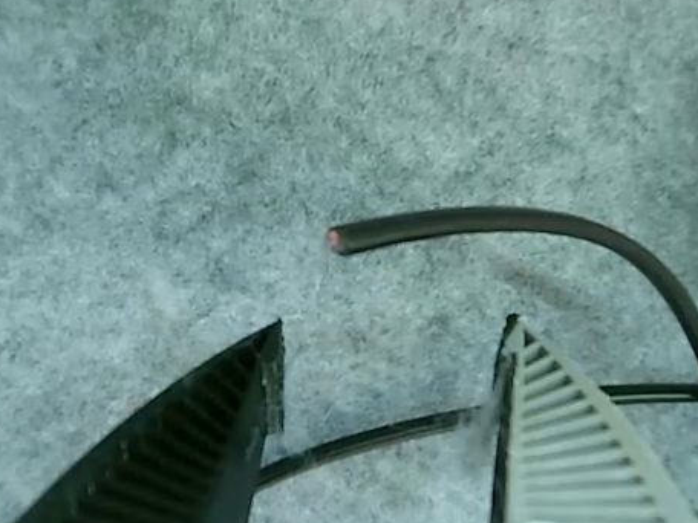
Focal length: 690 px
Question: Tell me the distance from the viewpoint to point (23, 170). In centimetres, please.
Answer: 12.6

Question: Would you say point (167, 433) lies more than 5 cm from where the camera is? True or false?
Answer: True.

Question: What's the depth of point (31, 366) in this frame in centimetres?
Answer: 13.2

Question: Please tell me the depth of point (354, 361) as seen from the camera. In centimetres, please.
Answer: 14.1

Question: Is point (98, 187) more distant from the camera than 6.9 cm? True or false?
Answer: True.

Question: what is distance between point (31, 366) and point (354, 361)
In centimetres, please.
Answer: 6.3

